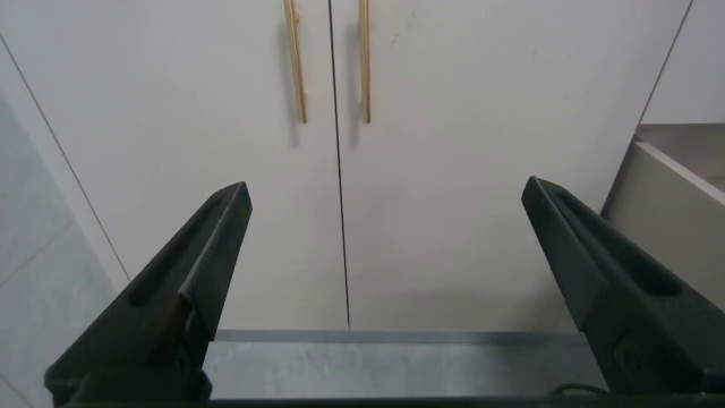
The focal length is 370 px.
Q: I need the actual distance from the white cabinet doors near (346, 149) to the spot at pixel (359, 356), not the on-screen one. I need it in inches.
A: 18.8 in.
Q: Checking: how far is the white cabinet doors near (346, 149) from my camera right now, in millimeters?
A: 509 mm.
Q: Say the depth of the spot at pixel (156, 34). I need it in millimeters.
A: 427 mm.
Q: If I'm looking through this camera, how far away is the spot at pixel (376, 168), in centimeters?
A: 52.6 cm.
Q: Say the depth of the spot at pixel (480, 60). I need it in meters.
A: 0.440 m.
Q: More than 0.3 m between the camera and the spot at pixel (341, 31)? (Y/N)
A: Y.
